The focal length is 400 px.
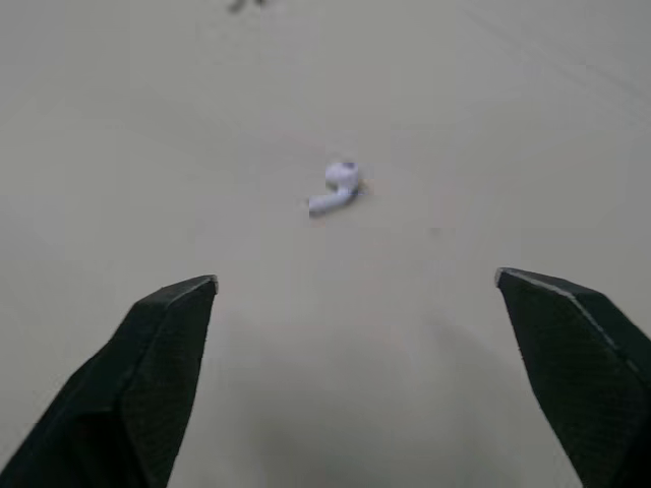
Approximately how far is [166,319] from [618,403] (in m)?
0.07

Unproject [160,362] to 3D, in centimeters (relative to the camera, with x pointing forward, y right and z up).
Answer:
(6.8, -2.9, -2.0)

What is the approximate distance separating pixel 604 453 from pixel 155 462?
0.239 feet

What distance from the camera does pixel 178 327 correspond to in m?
0.08

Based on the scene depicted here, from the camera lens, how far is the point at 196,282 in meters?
0.09

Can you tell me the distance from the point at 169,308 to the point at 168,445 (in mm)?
24

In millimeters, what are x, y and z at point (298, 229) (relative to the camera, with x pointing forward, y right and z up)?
(156, -11, 6)

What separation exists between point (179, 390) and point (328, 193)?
0.11m

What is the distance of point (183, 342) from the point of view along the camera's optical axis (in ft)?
0.26

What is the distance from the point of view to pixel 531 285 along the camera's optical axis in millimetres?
87

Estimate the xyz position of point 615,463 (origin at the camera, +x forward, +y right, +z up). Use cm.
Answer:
(6.1, 4.5, -3.4)

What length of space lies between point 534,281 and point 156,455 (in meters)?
0.08

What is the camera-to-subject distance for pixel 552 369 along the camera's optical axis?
0.08 m

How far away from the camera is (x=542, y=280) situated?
0.09m

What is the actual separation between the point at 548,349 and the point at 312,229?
0.322ft

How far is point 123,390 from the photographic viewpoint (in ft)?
0.19

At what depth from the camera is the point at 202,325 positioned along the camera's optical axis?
0.300 ft

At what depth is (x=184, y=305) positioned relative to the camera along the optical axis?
80 millimetres
